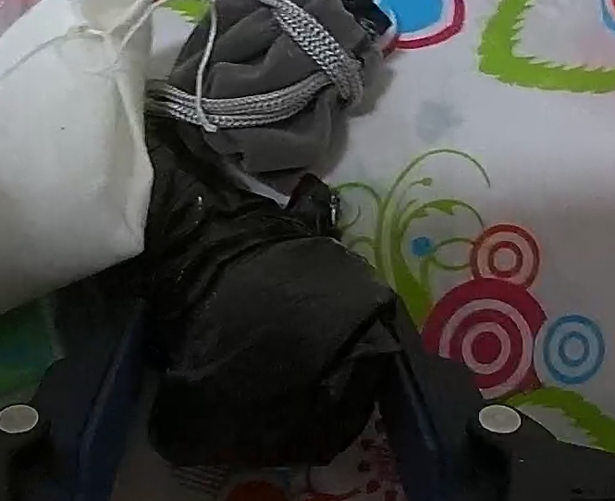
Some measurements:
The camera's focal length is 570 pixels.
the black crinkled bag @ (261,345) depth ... 10.0 centimeters
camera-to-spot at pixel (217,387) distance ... 10.0 centimeters
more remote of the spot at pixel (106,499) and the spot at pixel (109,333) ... the spot at pixel (109,333)
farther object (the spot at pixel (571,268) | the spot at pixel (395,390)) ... the spot at pixel (571,268)
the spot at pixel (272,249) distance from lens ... 11.2 centimeters
